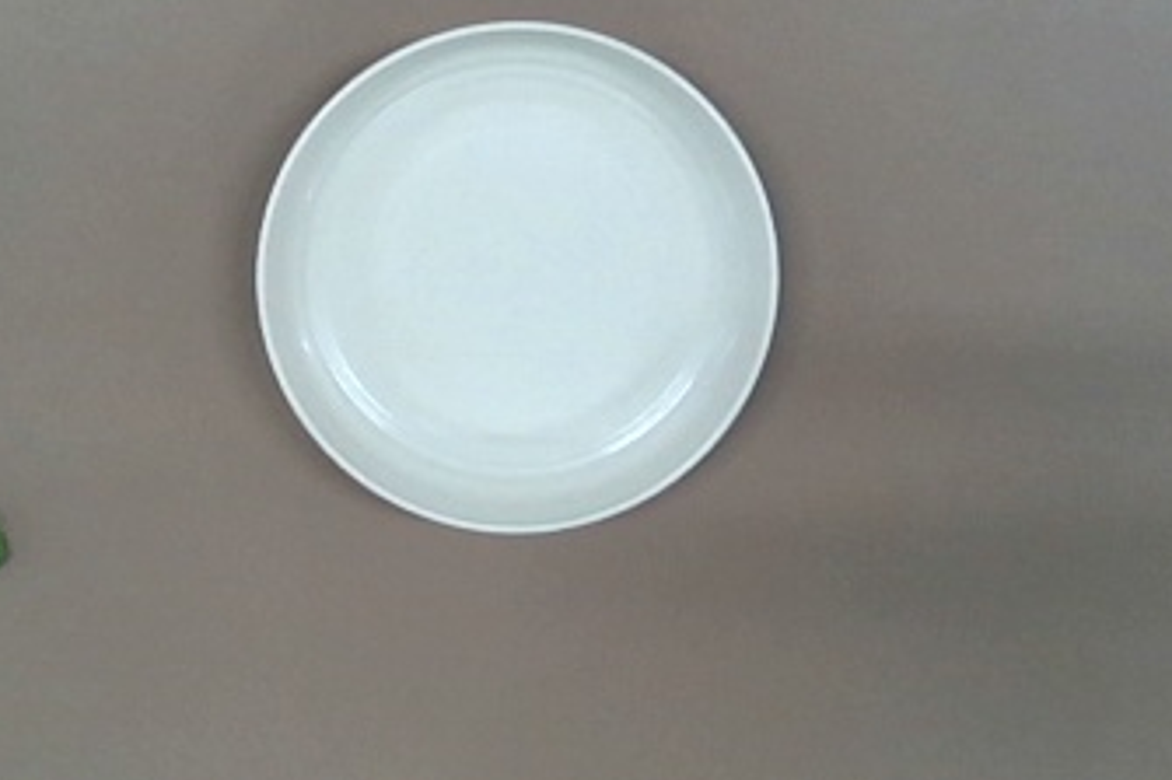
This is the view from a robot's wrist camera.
### Teleop here, how wide is the beige plate at (523,278) so I can set the jaws (cm)?
19.9 cm

### Can you tell how far the beige plate at (523,278) is from the camera (cm)?
53.6 cm

